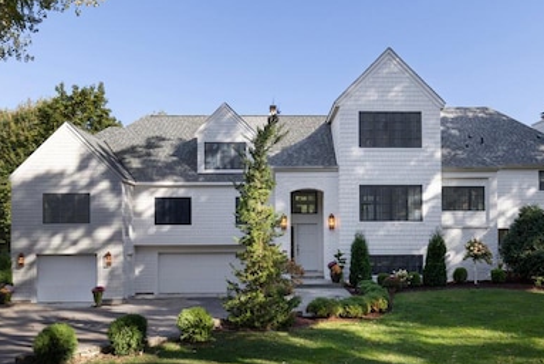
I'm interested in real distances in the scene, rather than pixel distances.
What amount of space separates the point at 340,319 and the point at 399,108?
11.7m

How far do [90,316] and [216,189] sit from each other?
8516mm

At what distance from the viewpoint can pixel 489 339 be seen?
35.1 feet

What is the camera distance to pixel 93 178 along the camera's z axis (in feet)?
69.9

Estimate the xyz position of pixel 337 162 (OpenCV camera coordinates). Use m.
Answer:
(3.19, -0.91, 21.96)

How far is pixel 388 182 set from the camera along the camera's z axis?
2138cm

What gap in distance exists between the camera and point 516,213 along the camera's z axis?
79.4ft

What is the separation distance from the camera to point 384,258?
2118cm

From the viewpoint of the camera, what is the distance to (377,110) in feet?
71.1

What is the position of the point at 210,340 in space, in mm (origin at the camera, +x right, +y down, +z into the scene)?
(-1489, 3913, 11207)

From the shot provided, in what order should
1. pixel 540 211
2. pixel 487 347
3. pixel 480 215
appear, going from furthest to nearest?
pixel 480 215 > pixel 540 211 > pixel 487 347

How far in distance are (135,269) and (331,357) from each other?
1548cm

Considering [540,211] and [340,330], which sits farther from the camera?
[540,211]

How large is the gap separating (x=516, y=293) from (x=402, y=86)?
10.5m

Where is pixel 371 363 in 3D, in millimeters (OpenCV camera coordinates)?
(2027, 3678, 9055)

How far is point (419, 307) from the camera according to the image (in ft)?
48.7

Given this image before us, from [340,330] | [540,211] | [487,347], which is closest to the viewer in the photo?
[487,347]

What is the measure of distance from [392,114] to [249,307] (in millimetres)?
13153

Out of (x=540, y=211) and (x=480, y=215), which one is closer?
(x=540, y=211)

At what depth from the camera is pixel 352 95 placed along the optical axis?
21772 mm

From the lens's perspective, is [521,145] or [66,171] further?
[521,145]

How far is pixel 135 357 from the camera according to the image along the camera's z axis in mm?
9823

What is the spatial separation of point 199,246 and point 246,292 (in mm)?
10661
